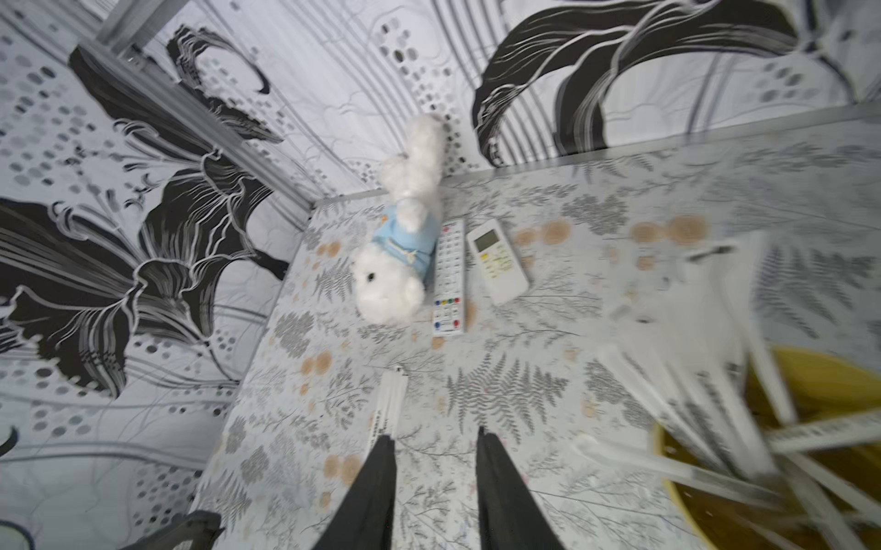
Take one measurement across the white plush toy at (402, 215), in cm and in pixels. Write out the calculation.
True span ≈ 30.3 cm
Edge pixels: (377, 323), (427, 114)
Span in pixels = √((427 - 377)² + (323 - 114)²) = 215 px
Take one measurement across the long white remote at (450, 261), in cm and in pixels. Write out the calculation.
True span ≈ 17.7 cm
Edge pixels: (447, 335), (452, 220)
Span in pixels = √((452 - 447)² + (335 - 220)²) = 115 px
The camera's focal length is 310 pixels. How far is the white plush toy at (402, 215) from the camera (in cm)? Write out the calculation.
Distance from the camera = focal length × true span / span in pixels = 310 × 30.3 / 215 = 43.7 cm
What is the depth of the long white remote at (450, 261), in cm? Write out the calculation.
Distance from the camera = focal length × true span / span in pixels = 310 × 17.7 / 115 = 47.7 cm
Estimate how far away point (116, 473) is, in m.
0.552
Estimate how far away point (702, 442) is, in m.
0.184
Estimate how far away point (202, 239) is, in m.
0.649
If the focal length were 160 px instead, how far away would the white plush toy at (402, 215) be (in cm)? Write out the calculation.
Distance from the camera = focal length × true span / span in pixels = 160 × 30.3 / 215 = 22.5 cm
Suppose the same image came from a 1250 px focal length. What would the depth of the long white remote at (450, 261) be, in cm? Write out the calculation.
Distance from the camera = focal length × true span / span in pixels = 1250 × 17.7 / 115 = 192.4 cm
